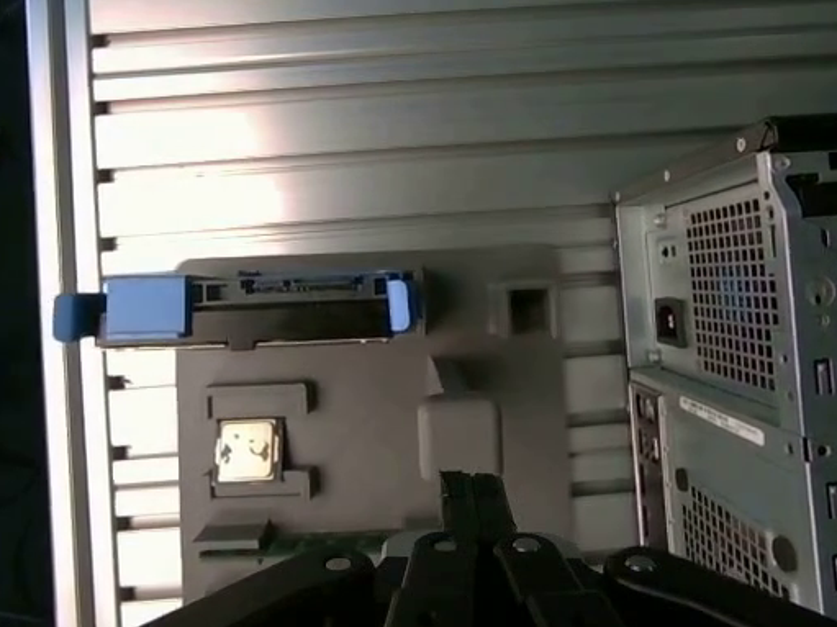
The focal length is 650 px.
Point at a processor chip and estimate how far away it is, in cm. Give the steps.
Position in the image: (248, 441)
Endpoints: (248, 419), (248, 482)
Size in pixels = 482 - 419 = 63 px
Real size: about 3.3 cm
Depth = focal length * real size / size in pixels = 650 * 3.3 / 63 = 34.0 cm
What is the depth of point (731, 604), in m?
0.094
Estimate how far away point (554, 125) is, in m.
0.379
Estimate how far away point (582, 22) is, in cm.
38.2
